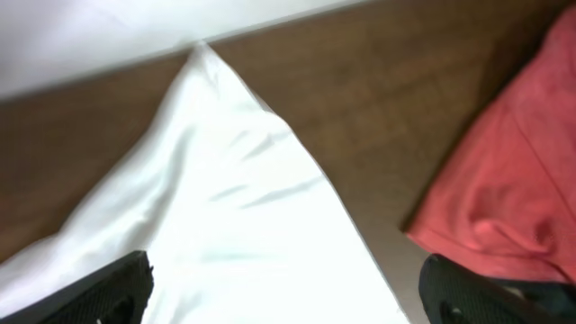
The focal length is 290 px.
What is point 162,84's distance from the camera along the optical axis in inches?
10.88

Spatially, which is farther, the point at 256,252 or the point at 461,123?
the point at 461,123

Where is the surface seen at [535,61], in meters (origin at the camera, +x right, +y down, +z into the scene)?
(0.242, -0.096, 0.279)

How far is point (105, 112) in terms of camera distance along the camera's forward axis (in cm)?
26.7

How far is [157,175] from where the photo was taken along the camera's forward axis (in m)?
0.26

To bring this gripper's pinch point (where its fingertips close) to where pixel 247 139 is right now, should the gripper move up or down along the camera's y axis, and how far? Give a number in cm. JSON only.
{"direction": "up", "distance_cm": 5.5}

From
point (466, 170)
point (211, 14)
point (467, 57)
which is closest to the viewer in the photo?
point (211, 14)

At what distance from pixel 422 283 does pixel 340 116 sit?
207mm

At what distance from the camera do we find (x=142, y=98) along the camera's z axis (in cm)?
27.2

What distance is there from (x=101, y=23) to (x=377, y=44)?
0.817 feet

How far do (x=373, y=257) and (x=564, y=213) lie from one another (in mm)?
185

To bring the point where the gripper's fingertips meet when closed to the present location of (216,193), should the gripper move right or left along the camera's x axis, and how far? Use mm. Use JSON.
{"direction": "left", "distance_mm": 62}

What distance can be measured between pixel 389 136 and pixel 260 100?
129 mm

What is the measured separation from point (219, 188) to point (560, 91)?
343mm

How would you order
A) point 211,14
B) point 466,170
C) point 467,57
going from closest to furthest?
1. point 211,14
2. point 466,170
3. point 467,57

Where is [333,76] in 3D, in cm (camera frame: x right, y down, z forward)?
(4.8, -8.5, 29.1)

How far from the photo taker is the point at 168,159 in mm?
265

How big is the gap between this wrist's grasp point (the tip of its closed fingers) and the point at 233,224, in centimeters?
17.2

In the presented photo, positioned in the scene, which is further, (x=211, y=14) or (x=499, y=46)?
(x=499, y=46)

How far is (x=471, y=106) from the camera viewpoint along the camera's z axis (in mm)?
296

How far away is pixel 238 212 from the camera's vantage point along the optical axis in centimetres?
26.1

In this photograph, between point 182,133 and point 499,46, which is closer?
point 182,133

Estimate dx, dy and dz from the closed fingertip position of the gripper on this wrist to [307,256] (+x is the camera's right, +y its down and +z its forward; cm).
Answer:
(2.0, 4.9, 16.4)

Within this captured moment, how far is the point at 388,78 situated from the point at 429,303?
0.25 m

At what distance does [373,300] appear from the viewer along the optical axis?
256 mm

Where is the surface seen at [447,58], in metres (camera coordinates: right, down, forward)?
(0.170, -0.107, 0.304)

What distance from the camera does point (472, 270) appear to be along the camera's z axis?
0.26 m
